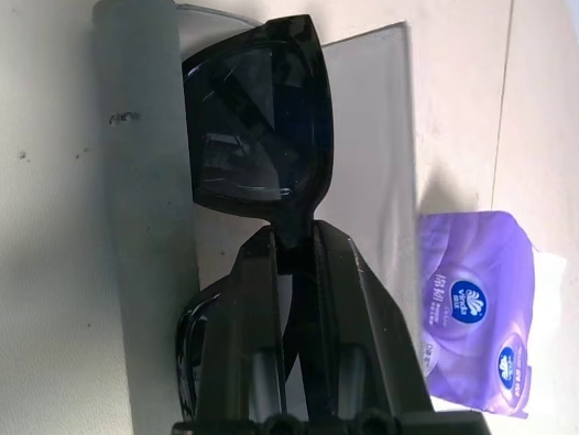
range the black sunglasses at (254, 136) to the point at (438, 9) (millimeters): 288
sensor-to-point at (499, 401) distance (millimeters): 245
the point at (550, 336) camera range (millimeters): 306
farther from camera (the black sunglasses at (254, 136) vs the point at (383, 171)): point at (383, 171)
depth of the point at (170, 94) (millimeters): 132
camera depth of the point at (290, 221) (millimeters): 124
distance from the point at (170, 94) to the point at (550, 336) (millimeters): 303
